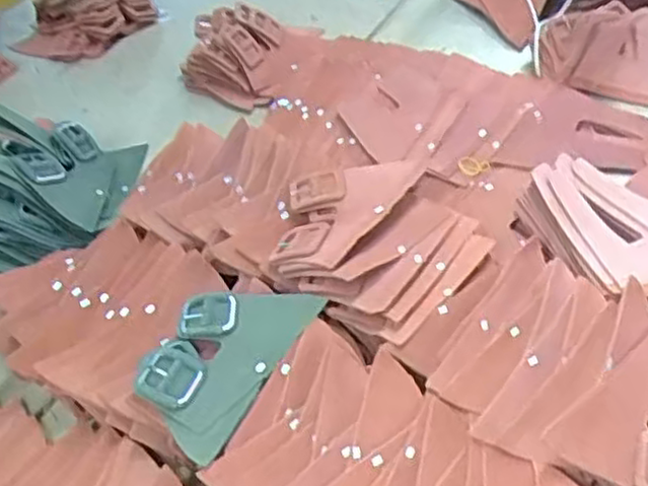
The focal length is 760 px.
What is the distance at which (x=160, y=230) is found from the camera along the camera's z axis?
688mm

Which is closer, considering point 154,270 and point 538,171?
point 154,270

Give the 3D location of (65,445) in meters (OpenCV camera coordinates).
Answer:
(-0.214, 0.168, 0.624)

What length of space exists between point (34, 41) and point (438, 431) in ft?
2.48

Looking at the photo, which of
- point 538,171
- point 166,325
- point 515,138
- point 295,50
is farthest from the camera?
point 295,50

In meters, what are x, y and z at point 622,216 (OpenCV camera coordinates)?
(0.279, -0.025, 0.730)

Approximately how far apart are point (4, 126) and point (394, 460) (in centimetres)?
50.8

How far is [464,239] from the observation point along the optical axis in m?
0.70

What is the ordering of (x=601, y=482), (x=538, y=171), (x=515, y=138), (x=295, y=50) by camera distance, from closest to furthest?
(x=601, y=482), (x=538, y=171), (x=515, y=138), (x=295, y=50)

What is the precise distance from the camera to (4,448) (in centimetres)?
62.4

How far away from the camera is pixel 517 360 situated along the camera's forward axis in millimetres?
612

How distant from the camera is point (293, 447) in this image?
562 millimetres

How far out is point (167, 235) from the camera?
68.9cm

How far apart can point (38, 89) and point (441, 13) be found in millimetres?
542

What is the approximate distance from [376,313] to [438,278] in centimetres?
7.4

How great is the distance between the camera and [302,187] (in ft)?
2.31

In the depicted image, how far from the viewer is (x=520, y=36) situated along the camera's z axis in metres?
1.00

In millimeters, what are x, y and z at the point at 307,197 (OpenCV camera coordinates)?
(-15, -41, 692)

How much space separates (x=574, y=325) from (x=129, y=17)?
2.347 ft

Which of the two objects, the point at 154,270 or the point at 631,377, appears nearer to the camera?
the point at 631,377

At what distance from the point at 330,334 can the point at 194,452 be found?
13.9 cm

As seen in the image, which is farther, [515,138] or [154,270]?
[515,138]

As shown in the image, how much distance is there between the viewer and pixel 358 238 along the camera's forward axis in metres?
0.64
